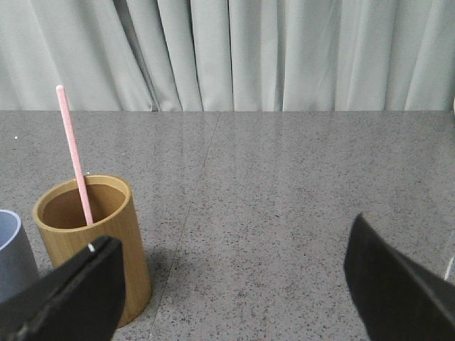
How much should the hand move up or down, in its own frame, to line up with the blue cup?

Should be 13 cm down.

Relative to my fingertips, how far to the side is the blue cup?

It's 19 cm to the left.

